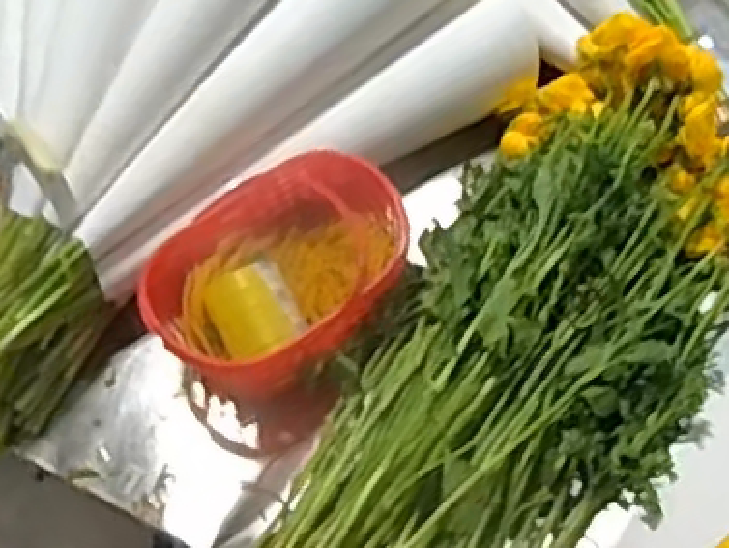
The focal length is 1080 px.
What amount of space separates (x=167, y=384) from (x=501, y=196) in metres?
0.304

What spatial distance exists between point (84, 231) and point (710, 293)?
487mm

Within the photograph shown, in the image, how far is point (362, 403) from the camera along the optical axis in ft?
2.728

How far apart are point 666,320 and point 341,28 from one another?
35.3cm

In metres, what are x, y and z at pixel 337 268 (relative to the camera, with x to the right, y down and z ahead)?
(-0.017, -0.003, 0.867)

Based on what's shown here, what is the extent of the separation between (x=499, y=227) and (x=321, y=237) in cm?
14.6

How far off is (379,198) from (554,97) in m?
0.185

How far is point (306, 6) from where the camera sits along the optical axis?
2.965ft

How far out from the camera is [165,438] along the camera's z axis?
0.866 meters

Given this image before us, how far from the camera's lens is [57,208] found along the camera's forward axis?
85.4cm

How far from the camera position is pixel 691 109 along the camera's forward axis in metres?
0.844

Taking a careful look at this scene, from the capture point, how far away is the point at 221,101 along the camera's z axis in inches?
35.36

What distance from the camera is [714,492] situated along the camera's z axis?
2.477ft

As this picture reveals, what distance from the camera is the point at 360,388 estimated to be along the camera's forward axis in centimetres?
82.8

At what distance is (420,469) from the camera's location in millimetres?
748

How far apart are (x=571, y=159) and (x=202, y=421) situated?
1.150 ft

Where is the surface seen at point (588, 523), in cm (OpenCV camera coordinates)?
(16.3, 18.1, 75.4)

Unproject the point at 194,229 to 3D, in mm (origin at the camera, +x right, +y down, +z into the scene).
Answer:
(-123, -31, 854)
